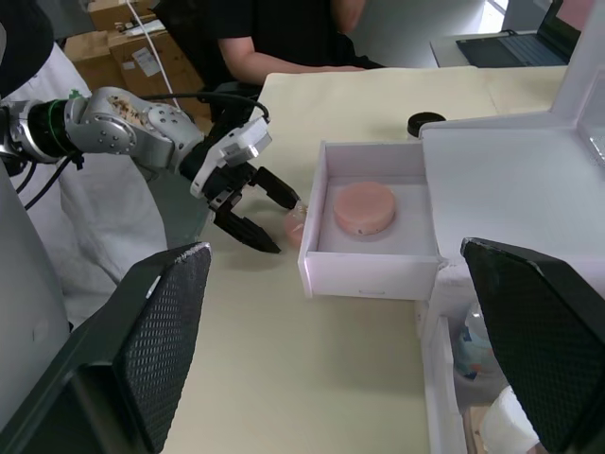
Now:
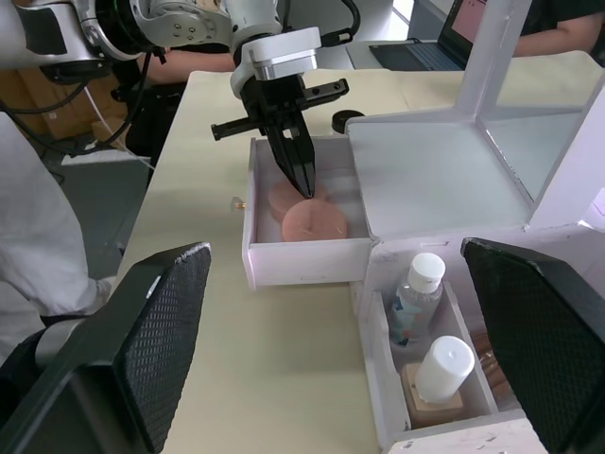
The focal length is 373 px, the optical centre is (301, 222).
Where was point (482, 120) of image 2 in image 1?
[585, 127]
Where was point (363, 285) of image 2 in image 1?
[428, 307]
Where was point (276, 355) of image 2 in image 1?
[330, 370]
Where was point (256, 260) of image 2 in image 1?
[313, 269]
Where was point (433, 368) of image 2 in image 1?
[501, 419]
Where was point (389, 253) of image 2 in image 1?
[459, 278]
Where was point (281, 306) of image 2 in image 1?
[339, 319]
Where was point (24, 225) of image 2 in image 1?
[115, 216]
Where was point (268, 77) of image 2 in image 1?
moved
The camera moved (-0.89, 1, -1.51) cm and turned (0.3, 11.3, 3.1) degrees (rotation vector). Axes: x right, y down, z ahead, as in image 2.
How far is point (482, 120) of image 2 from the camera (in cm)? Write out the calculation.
Same point in image 1: (585, 127)
Lens distortion: small
With the camera's turn undone = (585, 127) rotated by (-0.3, -11.3, -3.1) degrees = (478, 128)
Parallax in y = 128 - 120 = 8 px, too small to triangulate
Estimated depth ≈ 36.8 cm
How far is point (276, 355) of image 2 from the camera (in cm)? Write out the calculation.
Same point in image 1: (330, 370)
Lens distortion: small
With the camera's turn undone = (330, 370) rotated by (-0.3, -11.3, -3.1) degrees = (264, 373)
Parallax in y = 373 - 355 = 18 px
Pixels from centre = 373 - 222 = 151 px
Depth = (focal length · move down - pixels from centre · move ahead) / parallax = (373 · 1 - 151 · (-1.51)) / 18 = (373 - (-228.01)) / 18 = 601.01 / 18 = 33.4 cm
